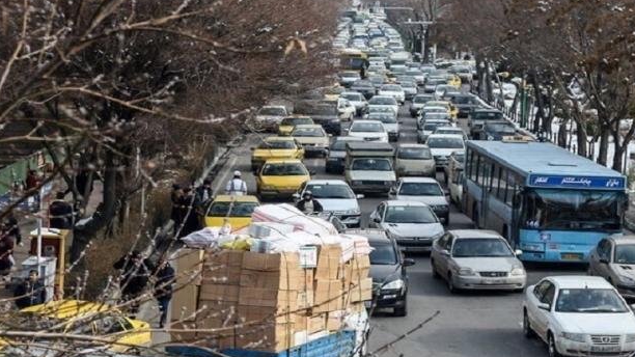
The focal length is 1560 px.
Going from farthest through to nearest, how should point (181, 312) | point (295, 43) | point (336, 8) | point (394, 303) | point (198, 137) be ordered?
point (336, 8) > point (198, 137) > point (394, 303) > point (181, 312) > point (295, 43)

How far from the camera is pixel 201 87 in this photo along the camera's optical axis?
29.7 metres

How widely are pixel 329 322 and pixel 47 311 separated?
10.4 meters

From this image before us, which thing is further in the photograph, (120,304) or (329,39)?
(329,39)

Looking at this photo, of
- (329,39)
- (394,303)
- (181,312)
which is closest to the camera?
(181,312)

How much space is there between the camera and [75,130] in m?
6.40

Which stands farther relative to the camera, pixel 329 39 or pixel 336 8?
pixel 336 8

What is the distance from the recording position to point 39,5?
2417cm

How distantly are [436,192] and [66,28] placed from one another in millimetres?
34870

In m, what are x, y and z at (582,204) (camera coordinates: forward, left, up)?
(33.12, -5.64, -0.56)

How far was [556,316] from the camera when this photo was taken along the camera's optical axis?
79.4ft

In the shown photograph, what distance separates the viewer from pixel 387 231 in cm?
3361

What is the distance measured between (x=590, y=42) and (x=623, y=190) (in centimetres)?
2192

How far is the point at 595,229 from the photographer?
108 feet

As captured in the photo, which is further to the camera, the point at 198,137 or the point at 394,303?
the point at 198,137

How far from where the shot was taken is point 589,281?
2520 cm

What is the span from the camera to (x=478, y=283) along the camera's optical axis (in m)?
30.1

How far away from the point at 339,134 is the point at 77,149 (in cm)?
5874

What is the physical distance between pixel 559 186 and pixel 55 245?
1158cm

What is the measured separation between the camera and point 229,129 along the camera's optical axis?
32.3 m

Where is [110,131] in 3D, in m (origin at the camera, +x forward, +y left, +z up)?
(6.53, 0.87, 0.20)

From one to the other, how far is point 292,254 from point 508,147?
21461mm

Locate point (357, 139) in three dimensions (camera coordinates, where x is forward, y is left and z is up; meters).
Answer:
(55.80, -1.43, 1.39)
